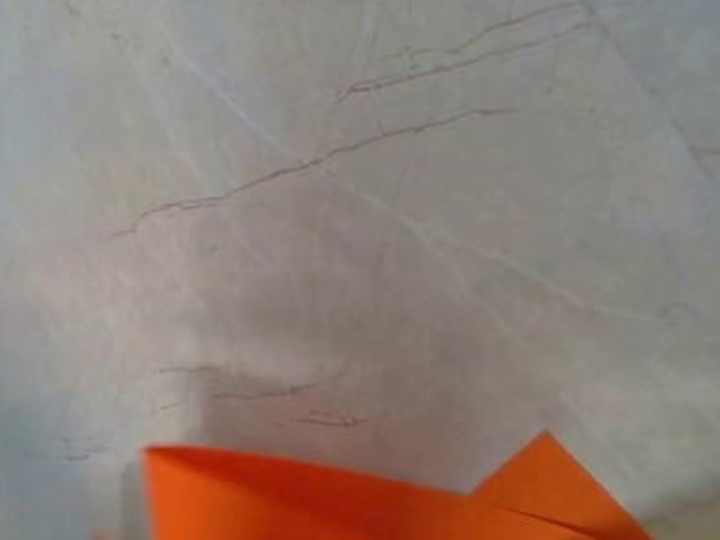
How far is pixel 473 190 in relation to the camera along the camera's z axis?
0.288ft

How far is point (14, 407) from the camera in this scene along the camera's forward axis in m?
0.161

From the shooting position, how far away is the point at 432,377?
0.096 m

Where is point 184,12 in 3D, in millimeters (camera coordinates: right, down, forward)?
(-25, -37, 106)

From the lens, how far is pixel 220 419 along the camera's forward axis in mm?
120

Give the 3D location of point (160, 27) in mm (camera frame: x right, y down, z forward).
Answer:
(-30, -36, 110)

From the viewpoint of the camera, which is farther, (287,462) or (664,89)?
(287,462)

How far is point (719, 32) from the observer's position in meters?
0.072

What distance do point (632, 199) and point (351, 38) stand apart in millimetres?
38

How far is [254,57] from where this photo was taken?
0.332ft

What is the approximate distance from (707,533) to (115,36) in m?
0.106

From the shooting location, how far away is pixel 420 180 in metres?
0.091

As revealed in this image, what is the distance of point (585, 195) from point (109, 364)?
0.093 meters

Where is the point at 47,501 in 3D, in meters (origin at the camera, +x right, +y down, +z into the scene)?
(-0.073, 0.054, 0.161)

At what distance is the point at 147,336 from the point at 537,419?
70 millimetres

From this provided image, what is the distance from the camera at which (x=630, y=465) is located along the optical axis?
0.275 ft

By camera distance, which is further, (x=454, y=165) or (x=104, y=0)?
(x=104, y=0)

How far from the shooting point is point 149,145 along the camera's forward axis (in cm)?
11.6

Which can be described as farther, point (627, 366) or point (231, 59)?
point (231, 59)
